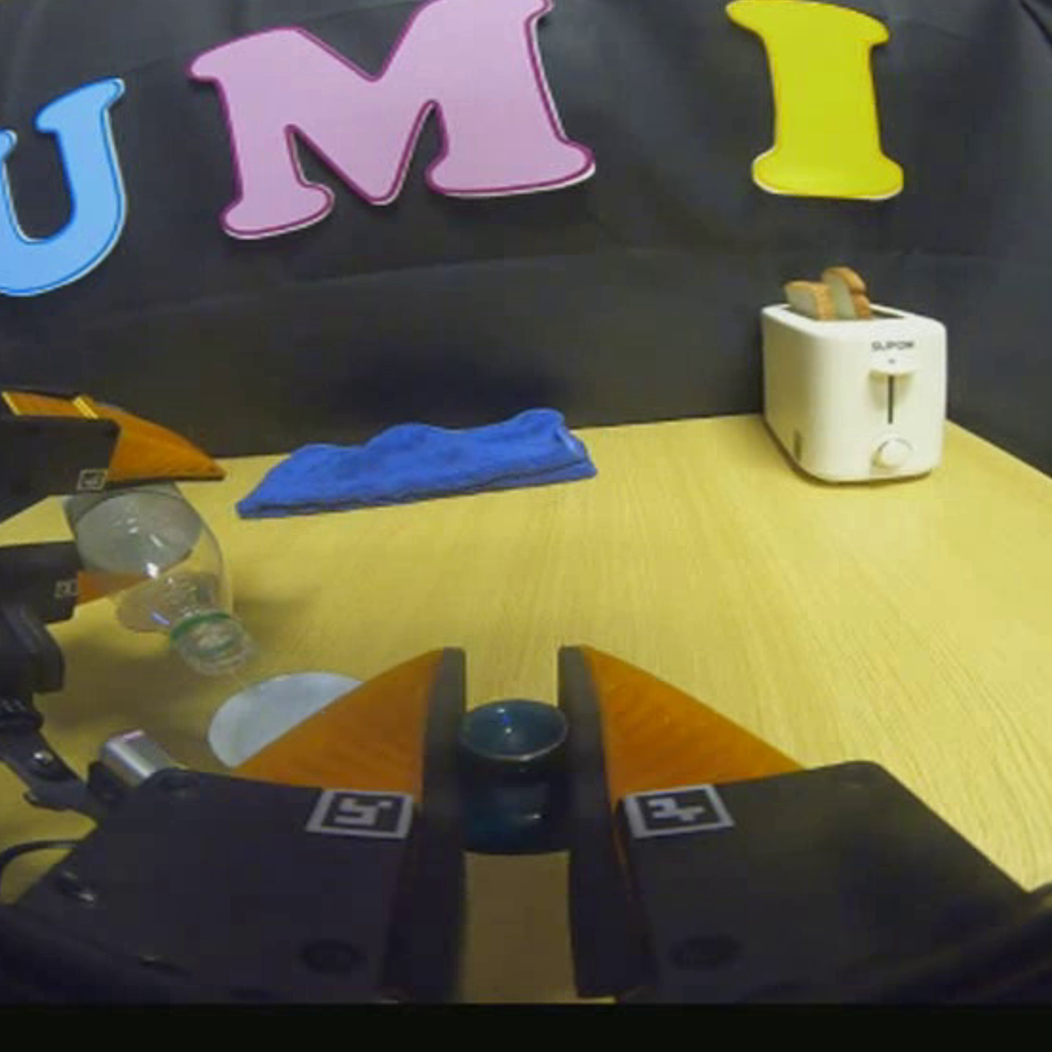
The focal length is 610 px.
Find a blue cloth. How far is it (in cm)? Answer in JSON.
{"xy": [415, 463], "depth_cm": 63.2}
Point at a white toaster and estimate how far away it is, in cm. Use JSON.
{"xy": [855, 371], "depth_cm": 41.6}
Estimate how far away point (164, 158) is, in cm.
53.8
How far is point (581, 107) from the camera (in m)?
0.52
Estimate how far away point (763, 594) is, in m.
0.36
